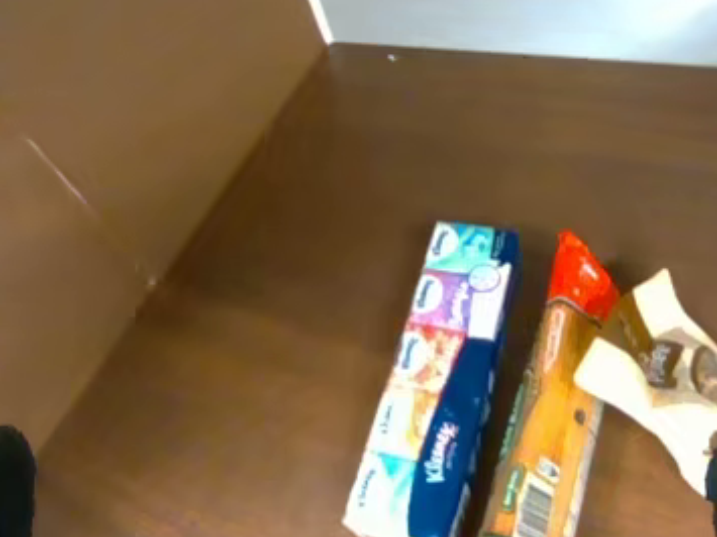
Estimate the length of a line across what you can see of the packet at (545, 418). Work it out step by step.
Real span ≈ 6.5 cm
Edge pixels: (513, 410), (597, 433)
Span in the image = √((597 − 513)² + (433 − 410)²) = 87 px
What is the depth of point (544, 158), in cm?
68.7
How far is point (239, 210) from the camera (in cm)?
75.0
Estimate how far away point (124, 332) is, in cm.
67.9
